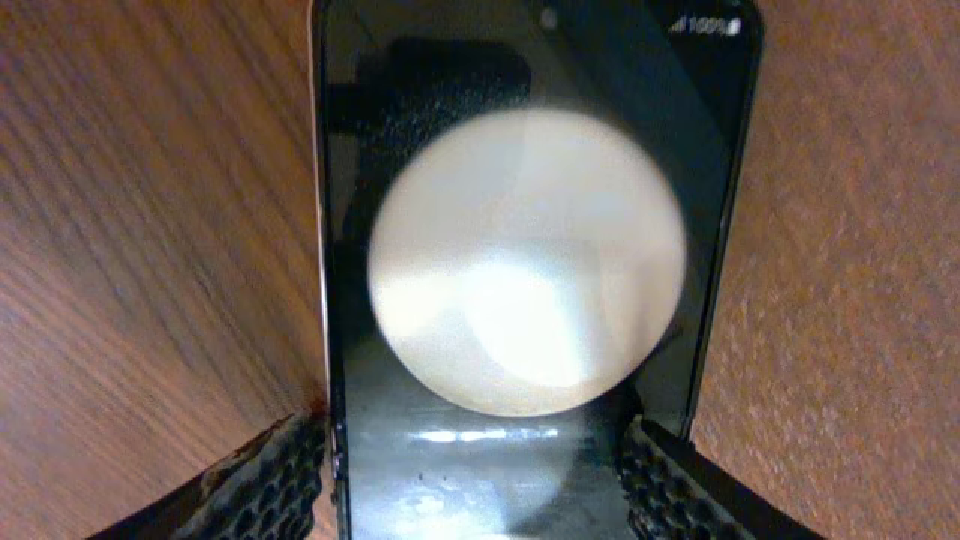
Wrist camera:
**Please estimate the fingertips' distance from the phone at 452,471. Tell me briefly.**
Measured from the fingertips, the phone at 452,471 is 0.01 m away.

